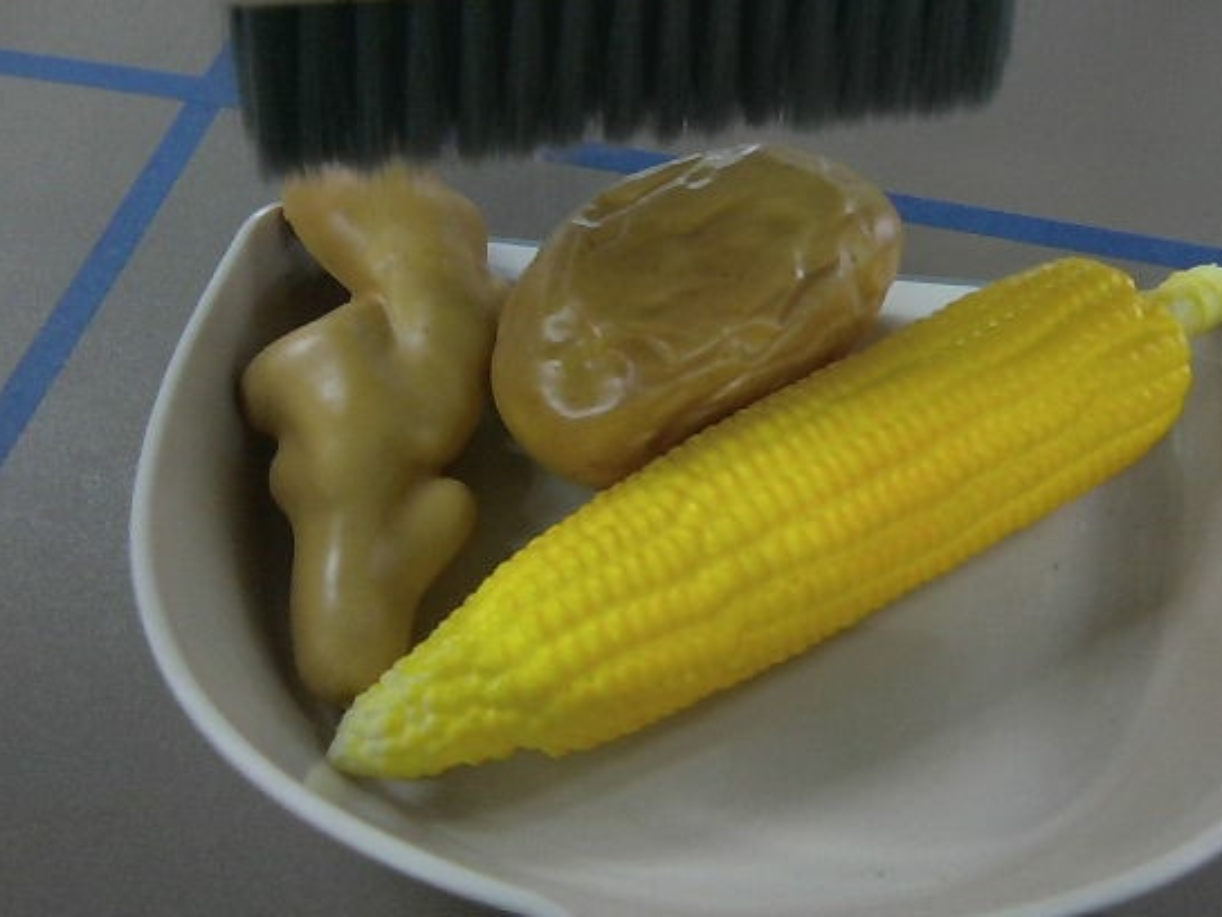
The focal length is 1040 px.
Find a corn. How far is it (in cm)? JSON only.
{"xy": [830, 515], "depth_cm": 18.6}
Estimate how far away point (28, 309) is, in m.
0.257
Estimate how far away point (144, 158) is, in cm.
28.5
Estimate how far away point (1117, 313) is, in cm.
21.1
